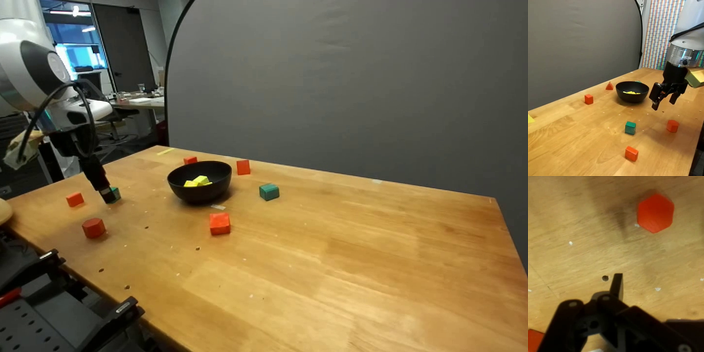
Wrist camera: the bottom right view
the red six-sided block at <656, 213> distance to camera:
7in.
